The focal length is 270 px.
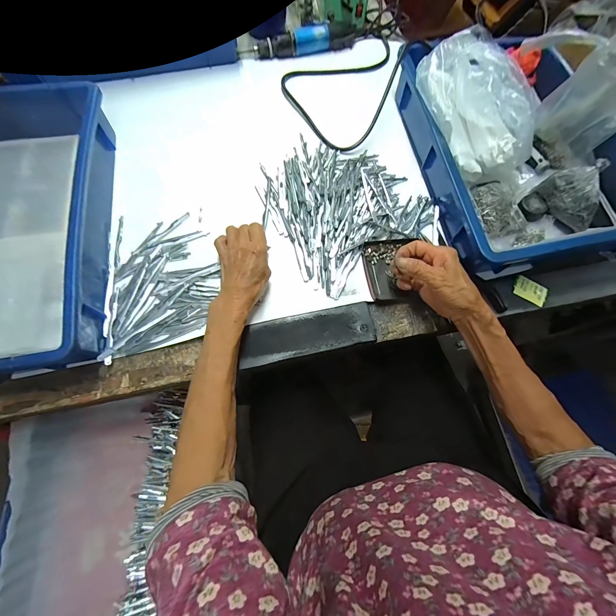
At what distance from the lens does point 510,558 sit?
0.646 ft

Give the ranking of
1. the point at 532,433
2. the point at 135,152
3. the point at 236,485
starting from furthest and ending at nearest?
1. the point at 135,152
2. the point at 532,433
3. the point at 236,485

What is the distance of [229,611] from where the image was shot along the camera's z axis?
0.161m

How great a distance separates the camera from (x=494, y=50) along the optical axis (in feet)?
1.251

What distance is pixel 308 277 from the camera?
39.9 centimetres

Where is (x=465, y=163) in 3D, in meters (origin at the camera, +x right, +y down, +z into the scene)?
(0.237, -0.217, 0.412)

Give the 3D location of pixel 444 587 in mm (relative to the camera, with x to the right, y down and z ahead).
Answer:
(90, 185, 181)

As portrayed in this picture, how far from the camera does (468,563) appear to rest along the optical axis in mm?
207

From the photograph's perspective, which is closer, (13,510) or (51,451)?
(13,510)

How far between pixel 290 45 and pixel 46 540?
3.150ft

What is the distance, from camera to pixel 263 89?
55.5 cm

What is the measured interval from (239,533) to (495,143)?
562 mm

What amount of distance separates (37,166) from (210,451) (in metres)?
0.547

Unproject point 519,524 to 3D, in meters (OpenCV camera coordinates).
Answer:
(0.174, 0.178, 0.226)

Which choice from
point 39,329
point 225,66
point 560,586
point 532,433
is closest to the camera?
point 560,586

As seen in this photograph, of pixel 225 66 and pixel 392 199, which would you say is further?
pixel 225 66

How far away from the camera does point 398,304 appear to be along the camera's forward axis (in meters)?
0.393

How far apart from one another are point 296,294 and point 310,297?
21 millimetres

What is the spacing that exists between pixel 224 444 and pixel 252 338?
0.419 ft

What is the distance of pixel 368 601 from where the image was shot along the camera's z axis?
19.7cm

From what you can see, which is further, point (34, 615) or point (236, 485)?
point (34, 615)

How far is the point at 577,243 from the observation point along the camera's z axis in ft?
1.093

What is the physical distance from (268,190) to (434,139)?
268 mm
